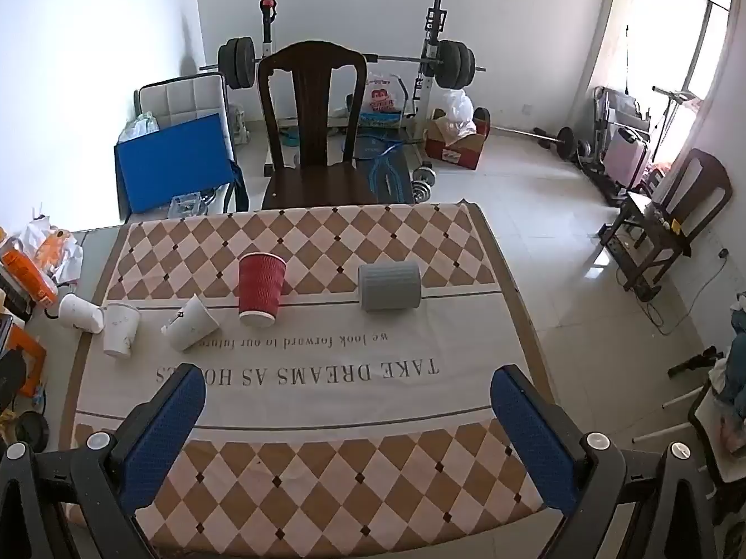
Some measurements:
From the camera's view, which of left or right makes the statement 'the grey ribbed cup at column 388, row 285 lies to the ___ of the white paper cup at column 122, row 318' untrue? Left.
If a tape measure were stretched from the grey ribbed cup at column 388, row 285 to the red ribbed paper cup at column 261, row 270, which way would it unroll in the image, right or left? Left.
